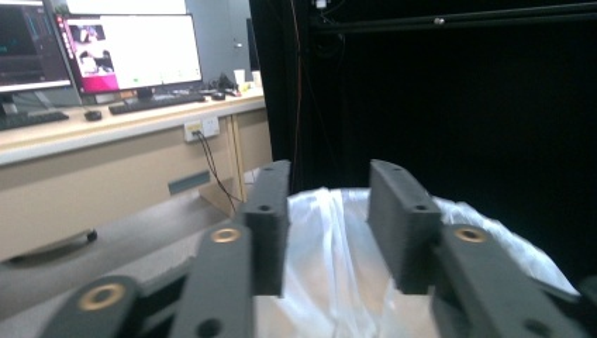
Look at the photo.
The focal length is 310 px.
Query: How far off is the point at (6,113) from whoever took this picture?
Result: about 4.5 ft
Query: how far is the point at (23,178) from the point at (72,210) in real life
Result: about 0.7 ft
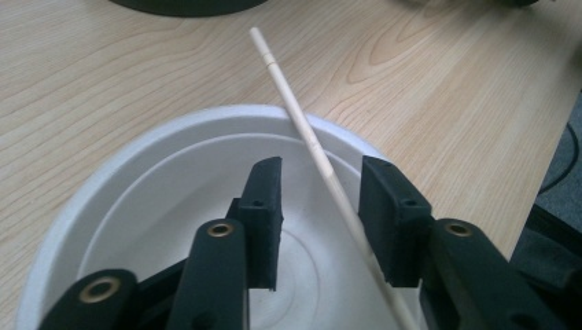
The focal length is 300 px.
Query: How far off is the point at (191,219) from whoever took this picture?
Result: about 0.5 ft
Query: how far is the point at (560,36) from the point at (154,132) in real life
Result: about 1.2 ft
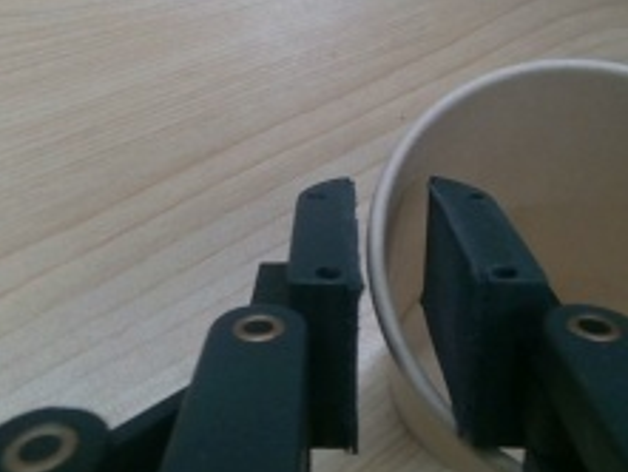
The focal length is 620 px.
Query: How far off is the point at (561,55) from whoever took this picture?
Result: about 0.8 ft
Query: how far is the point at (547,27) from the point at (75,75) in real life
Result: about 0.6 ft
